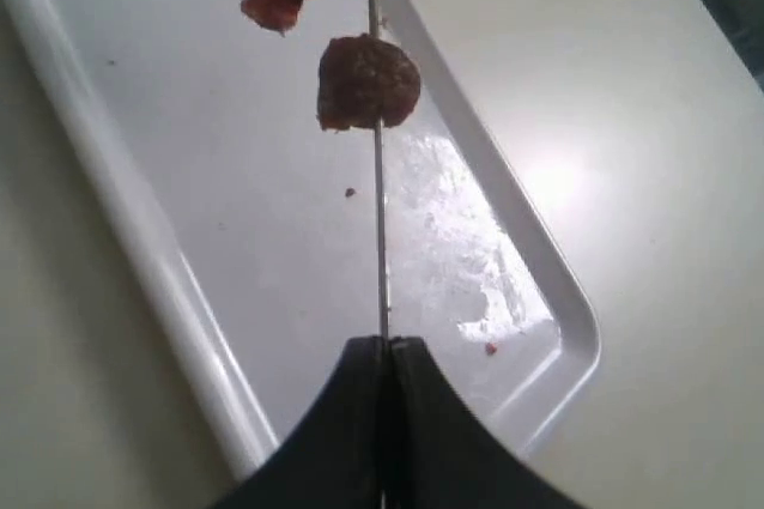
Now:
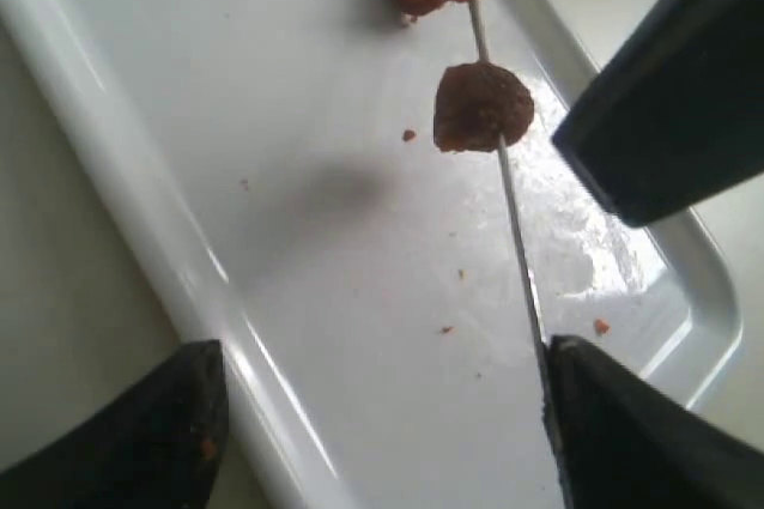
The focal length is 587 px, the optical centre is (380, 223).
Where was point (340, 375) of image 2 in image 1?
[291, 375]
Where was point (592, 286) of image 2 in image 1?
[485, 317]
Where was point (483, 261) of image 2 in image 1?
[403, 293]
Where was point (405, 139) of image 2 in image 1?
[347, 195]
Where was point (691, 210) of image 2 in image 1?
[564, 261]
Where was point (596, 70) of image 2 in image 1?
[497, 148]
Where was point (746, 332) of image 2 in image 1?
[604, 360]
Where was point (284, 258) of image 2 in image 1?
[251, 282]
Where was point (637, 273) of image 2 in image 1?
[521, 309]
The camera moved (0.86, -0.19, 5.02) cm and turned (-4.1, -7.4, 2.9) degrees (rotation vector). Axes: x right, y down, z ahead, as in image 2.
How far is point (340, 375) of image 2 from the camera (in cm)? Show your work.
Match in image 1: (291, 375)
Lens distortion: small
Without the rotation = (291, 375) rotated by (4.1, 7.4, -2.9) degrees = (375, 332)
Parallax in y = 332 - 375 = -43 px
Pixels from centre = 332 - 223 = 109 px
Depth = (focal length * move down - pixels from centre * move ahead) / parallax = (587 * (-0.19) - 109 * 5.02) / (-43) = (-111.53 - 547.18) / (-43) = -658.71 / (-43) = 15.3 cm
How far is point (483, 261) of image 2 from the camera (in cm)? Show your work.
Match in image 1: (403, 293)
Lens distortion: small
Without the rotation = (403, 293) rotated by (4.1, 7.4, -2.9) degrees = (482, 248)
Parallax in y = 248 - 261 = -13 px
Pixels from centre = 248 - 223 = 25 px
Depth = (focal length * move down - pixels from centre * move ahead) / parallax = (587 * (-0.19) - 25 * 5.02) / (-13) = (-111.53 - 125.5) / (-13) = -237.03 / (-13) = 18.2 cm
